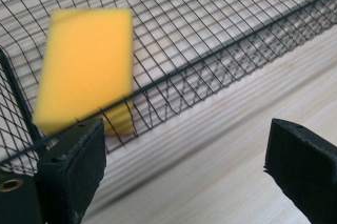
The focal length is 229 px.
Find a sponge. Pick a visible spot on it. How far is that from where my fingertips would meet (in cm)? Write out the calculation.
Where the fingertips would meet: pixel (185, 131), depth ≈ 11.4 cm
Sponge: pixel (85, 64), depth ≈ 17.7 cm
Ahead = object depth - fingertip depth = 17.7 - 11.4 = 6.3 cm
Right of the fingertips ≈ -7.2 cm
Down from the fingertips ≈ -4.8 cm
Distance = √(ahead² + right² + down²) = √(6.3² + (-7.2)² + (-4.8)²) = 10.7 cm
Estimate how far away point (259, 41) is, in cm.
23.1
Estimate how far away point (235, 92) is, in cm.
21.0
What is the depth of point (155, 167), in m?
0.186
